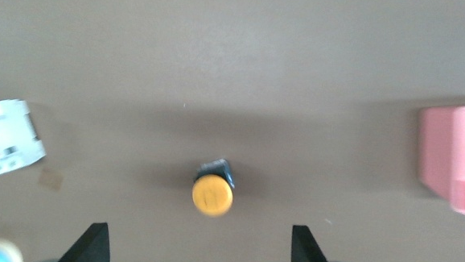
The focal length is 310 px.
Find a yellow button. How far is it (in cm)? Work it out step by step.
Location: (211, 194)
Opposite edges: (212, 175), (212, 216)
Size in the image = 216 − 175 = 41 px
Physical size ≈ 4.1 cm
Depth = focal length × physical size ÷ size in the image = 310 × 4.1 ÷ 41 = 31.0 cm
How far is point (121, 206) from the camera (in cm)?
39.1
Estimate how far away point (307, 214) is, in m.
0.387
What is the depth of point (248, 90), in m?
0.370
